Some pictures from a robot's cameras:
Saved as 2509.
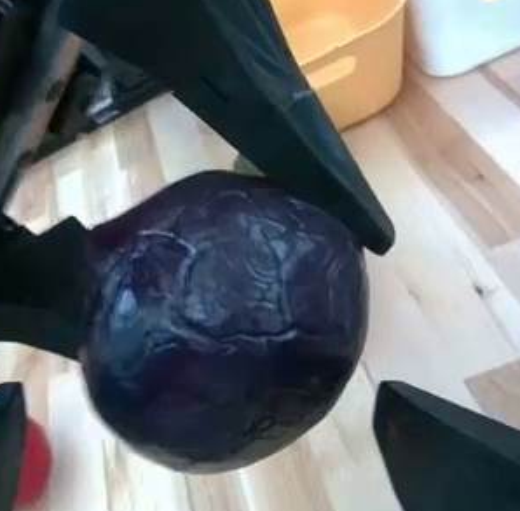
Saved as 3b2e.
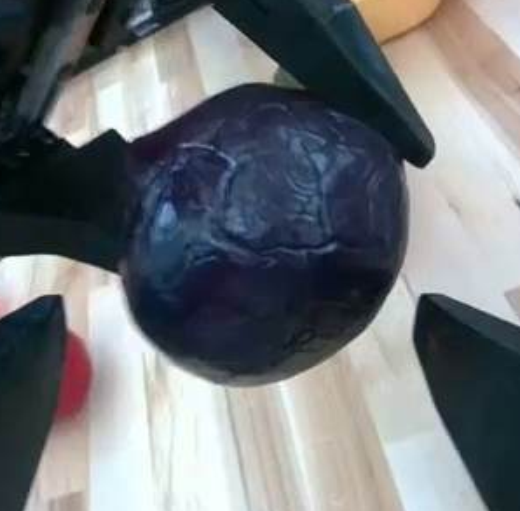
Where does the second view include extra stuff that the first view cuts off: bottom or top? Bottom
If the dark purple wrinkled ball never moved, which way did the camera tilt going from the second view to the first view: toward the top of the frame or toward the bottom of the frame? Toward the top of the frame
